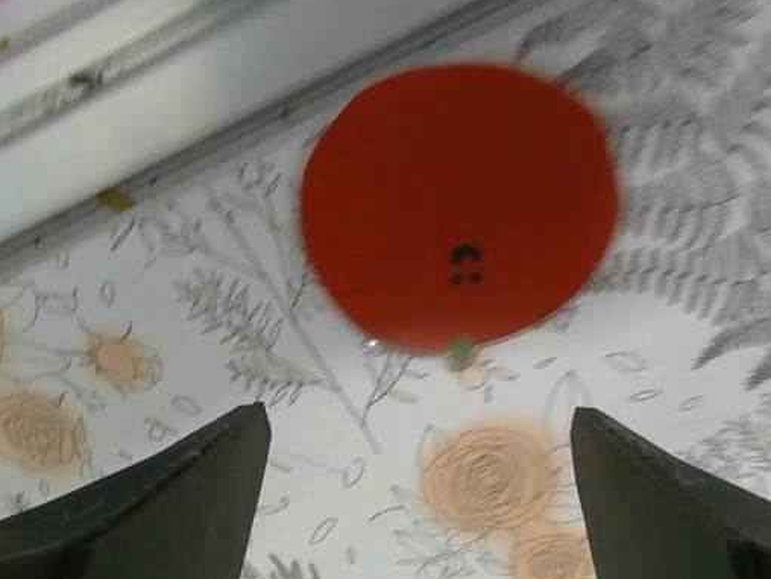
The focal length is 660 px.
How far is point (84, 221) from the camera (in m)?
0.196
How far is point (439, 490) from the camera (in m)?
0.210
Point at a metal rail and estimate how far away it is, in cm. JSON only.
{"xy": [84, 151], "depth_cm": 18.3}
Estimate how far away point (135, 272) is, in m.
0.180
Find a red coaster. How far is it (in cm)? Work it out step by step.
Position in the image: (457, 204)
Edges: (300, 236), (616, 173)
Apparent span = √((616 - 300)² + (236 - 173)²) = 322 px
Actual span ≈ 8.5 cm
Depth = focal length · actual span / apparent span = 660 · 8.5 / 322 = 17.4 cm
